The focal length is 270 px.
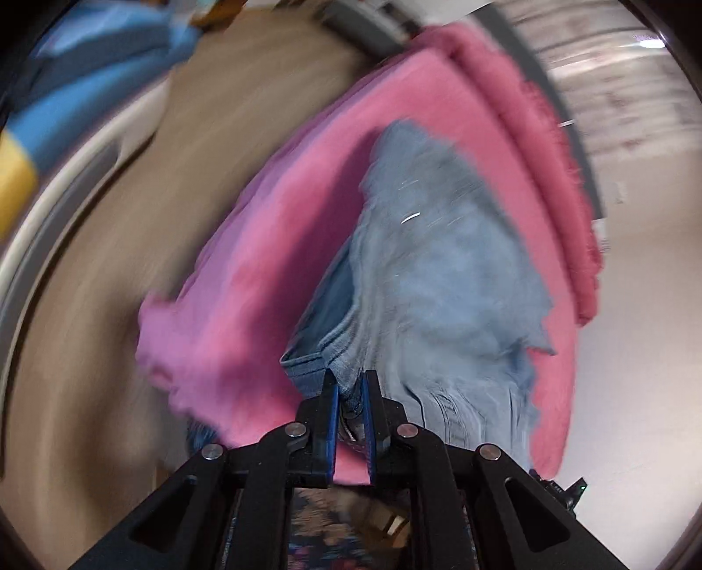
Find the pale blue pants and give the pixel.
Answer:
(435, 272)

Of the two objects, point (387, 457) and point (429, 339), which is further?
point (429, 339)

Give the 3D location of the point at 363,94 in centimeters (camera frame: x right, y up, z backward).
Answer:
(2.1, 29.9, -30.0)

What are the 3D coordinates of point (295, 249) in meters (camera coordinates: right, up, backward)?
(-0.040, 0.042, -0.198)

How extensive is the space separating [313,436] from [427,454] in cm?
3.4

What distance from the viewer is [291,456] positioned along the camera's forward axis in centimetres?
6.7

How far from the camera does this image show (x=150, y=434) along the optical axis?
429mm

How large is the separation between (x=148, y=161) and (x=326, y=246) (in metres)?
0.616

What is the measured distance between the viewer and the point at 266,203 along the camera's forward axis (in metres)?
0.195

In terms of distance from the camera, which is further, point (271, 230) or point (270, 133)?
point (270, 133)

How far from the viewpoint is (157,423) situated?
1.457ft

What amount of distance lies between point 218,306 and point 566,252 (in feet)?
4.367

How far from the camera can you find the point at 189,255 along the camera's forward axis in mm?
527

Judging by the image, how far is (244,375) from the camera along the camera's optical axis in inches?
6.53

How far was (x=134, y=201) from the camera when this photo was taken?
442mm

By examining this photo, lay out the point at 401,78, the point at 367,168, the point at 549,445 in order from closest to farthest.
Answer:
1. the point at 367,168
2. the point at 401,78
3. the point at 549,445

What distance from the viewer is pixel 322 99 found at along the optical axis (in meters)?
0.811

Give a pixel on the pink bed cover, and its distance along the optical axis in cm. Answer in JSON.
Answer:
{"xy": [281, 228], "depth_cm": 19.4}

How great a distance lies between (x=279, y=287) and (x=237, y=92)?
0.849 metres
